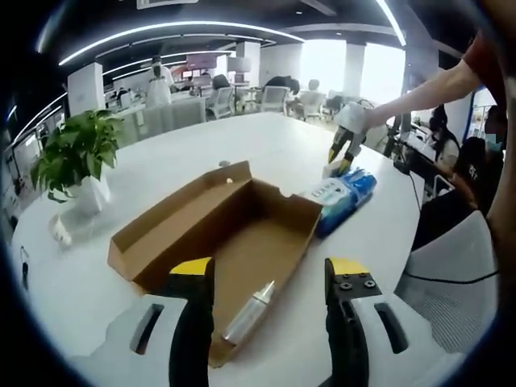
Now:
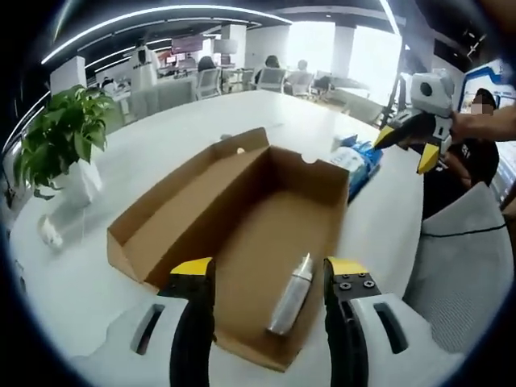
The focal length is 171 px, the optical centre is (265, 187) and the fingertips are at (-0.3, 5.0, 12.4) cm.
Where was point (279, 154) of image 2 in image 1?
[260, 186]
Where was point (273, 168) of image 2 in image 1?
[256, 199]
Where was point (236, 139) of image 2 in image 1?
[227, 169]
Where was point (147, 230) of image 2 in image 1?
[144, 242]
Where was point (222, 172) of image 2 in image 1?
[211, 199]
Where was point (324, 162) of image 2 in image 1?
[299, 197]
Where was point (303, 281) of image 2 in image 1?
[261, 304]
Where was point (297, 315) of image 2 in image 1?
[250, 331]
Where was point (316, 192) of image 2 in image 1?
[293, 223]
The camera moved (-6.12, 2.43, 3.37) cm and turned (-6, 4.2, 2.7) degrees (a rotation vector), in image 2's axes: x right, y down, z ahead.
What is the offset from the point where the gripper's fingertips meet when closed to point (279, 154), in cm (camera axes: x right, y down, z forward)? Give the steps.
In image 1: (260, 186)
Lens distortion: small
With the camera's turn undone = (260, 186) rotated by (6, -4.2, -2.7) degrees = (247, 169)
Shift in x = 247 - 279 = -32 px
Pixels from centre = 247 - 265 = -18 px
Depth = (focal length * move right - pixels from centre * move ahead) / shift = (171 * (-6.12) - (-18) * 3.37) / (-32) = (-1046.52 - (-60.66)) / (-32) = -985.86 / (-32) = 30.8 cm
Right of the camera = (x - centre x) * depth / focal length = (279 - 265) * 30.8 / 171 = 2.5 cm
Down from the camera = (y - centre y) * depth / focal length = (154 - 187) * 30.8 / 171 = -5.9 cm
From the fingertips = (right, down, depth) - fingertips = (2.5, -5.9, 30.8) - (-0.3, 5.0, 12.4) = (2.8, -10.9, 18.4) cm
Is that point where the fingertips would close? no
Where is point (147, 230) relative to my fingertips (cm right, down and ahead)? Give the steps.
In image 1: (144, 242)
Lens distortion: too large to triangulate
Estimated depth ~ 22.7 cm
Right of the camera ~ -19.6 cm
Down from the camera ~ 7.2 cm
From the fingertips = (right, down, depth) - fingertips = (-19.6, 7.2, 22.7) - (-0.3, 5.0, 12.4) = (-19.3, 2.2, 10.3) cm
Is that point where the fingertips would close? no
